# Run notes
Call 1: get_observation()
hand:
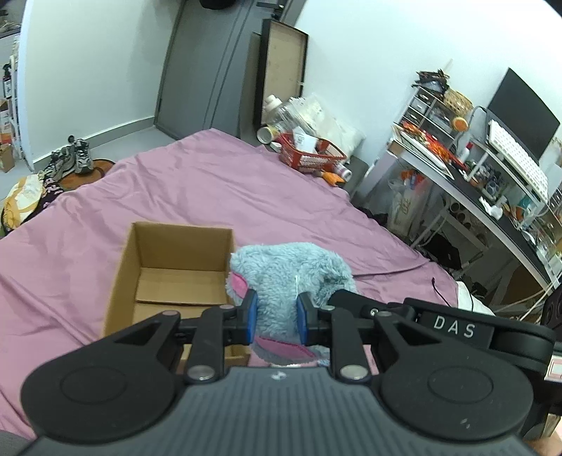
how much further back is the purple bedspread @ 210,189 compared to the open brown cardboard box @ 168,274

It's 17.9 cm farther away.

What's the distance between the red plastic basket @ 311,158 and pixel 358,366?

About 75.8 cm, straight-line.

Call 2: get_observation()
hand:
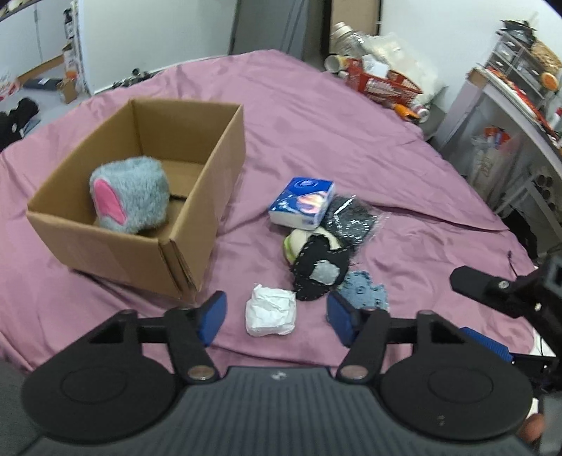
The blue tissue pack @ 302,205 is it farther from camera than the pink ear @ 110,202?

Yes

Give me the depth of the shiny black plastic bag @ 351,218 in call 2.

Somewhere near 28.4 cm.

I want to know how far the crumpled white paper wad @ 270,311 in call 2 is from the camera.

21.7 cm.

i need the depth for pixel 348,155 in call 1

99.2 cm.

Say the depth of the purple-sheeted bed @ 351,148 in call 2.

Around 41.2 cm.

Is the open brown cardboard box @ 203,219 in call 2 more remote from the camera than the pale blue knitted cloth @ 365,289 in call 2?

No

